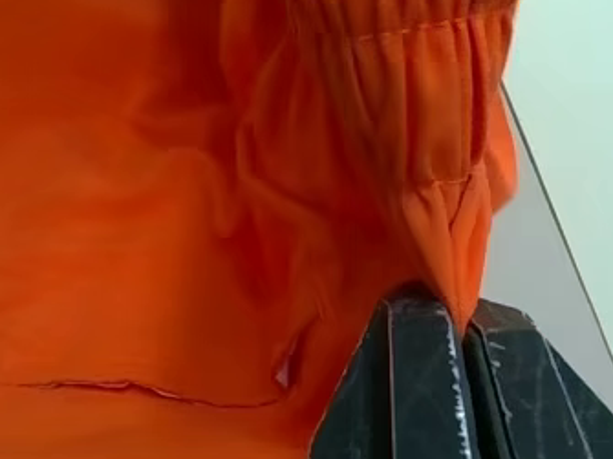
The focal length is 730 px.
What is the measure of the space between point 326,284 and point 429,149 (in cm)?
3.3

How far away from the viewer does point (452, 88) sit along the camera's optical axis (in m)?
0.08

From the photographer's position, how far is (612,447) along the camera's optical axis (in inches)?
2.39

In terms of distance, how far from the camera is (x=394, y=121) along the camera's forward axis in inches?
3.16

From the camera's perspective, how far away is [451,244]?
0.08m

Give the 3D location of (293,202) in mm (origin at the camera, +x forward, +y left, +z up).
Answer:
(118, 2, 4)

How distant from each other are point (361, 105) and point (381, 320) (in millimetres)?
24

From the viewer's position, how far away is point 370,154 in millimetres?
83

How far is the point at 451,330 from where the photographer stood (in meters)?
0.07

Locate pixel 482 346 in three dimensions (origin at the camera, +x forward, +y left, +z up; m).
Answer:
(0.072, -0.018, -0.012)

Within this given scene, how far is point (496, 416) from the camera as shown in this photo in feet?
0.21

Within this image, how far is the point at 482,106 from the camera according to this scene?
84 millimetres

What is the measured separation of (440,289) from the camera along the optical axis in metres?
0.08

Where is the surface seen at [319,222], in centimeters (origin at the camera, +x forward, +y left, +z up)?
(11.1, -0.2, 0.1)
